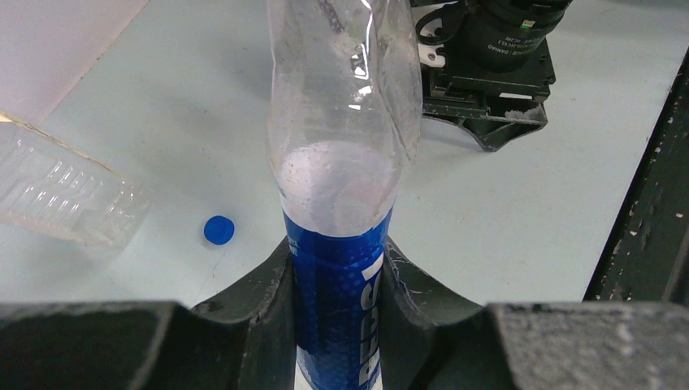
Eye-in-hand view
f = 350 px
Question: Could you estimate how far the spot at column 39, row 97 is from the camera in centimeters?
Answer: 51.9

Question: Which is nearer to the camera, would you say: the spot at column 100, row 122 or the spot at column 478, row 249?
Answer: spot at column 478, row 249

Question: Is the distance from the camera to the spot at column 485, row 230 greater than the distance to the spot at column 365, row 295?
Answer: yep

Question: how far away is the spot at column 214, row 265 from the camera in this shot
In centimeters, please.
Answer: 36.7

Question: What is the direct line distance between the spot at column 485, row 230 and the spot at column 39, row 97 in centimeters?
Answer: 64.7

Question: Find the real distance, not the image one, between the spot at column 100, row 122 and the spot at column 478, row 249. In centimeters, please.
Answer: 52.2

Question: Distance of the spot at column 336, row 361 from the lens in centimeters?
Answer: 11.4

